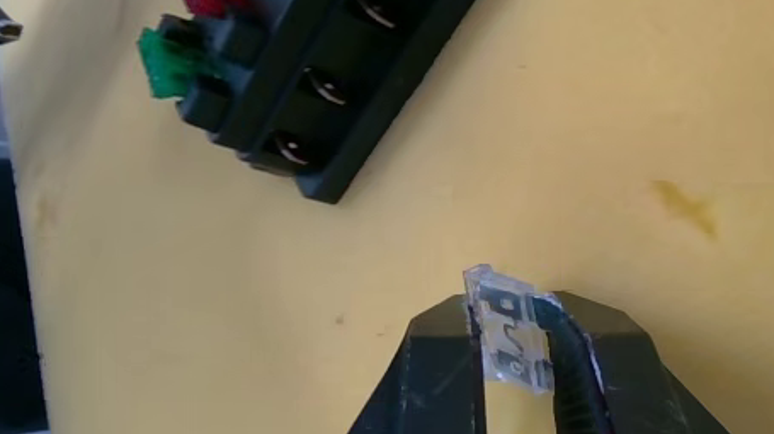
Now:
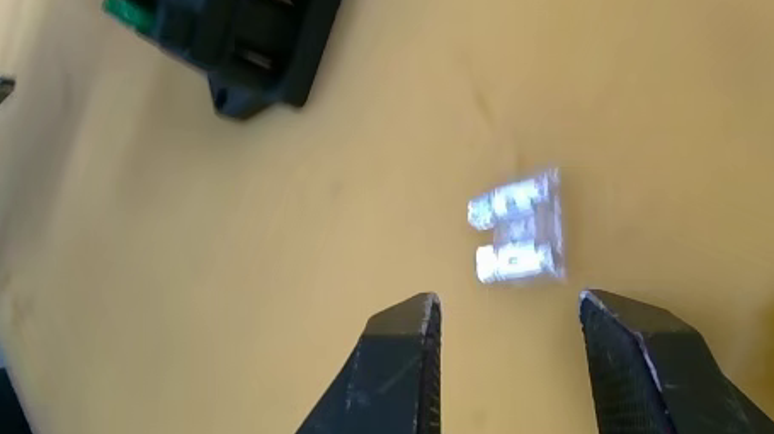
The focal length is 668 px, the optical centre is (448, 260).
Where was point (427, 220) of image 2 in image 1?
hidden
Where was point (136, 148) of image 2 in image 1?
[173, 126]
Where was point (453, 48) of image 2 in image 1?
[498, 257]
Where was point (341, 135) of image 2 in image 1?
[362, 265]
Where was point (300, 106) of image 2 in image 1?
[333, 203]
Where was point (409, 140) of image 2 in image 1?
hidden
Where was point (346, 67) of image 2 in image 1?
[387, 191]
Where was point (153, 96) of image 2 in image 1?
hidden
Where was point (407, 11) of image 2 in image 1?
[465, 173]
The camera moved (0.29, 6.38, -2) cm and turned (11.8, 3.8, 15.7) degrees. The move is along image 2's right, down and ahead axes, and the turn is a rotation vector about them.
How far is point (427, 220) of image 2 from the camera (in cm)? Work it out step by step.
Same point in image 1: hidden, so can't triangulate
Depth ≈ 13.2 cm
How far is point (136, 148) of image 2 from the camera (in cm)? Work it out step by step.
Same point in image 1: (173, 126)
Lens distortion: small
With the camera's turn undone = (173, 126) rotated by (-11.8, -3.8, -15.7) degrees = (115, 349)
Parallax in y = 349 - 148 = 201 px
Pixels from centre = 349 - 260 = 89 px
Depth = (focal length * move down - pixels from centre * move ahead) / parallax = (668 * 6.38 - 89 * (-2)) / 201 = (4261.84 - (-178)) / 201 = 4439.84 / 201 = 22.1 cm
